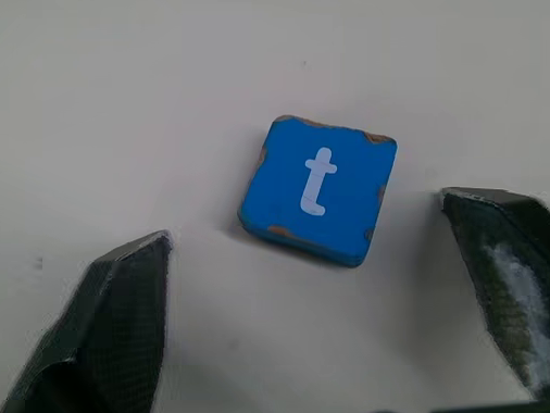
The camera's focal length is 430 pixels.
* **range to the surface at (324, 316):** 10.0 cm.
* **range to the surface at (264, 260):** 10.5 cm.
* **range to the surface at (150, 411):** 8.0 cm.
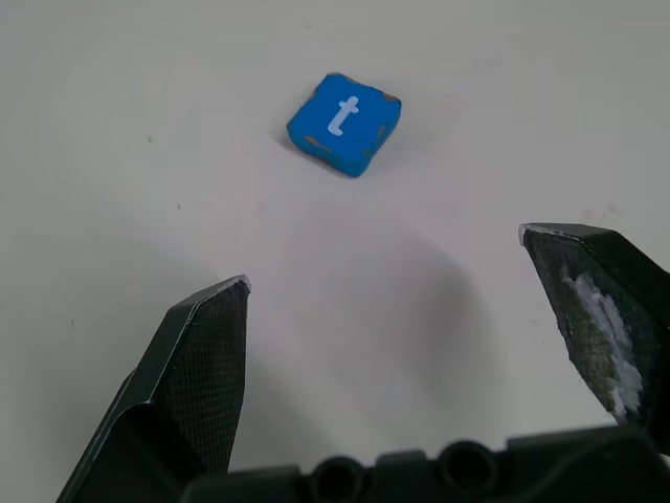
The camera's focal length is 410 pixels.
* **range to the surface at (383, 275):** 12.9 cm.
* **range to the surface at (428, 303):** 12.4 cm.
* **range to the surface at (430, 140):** 14.5 cm.
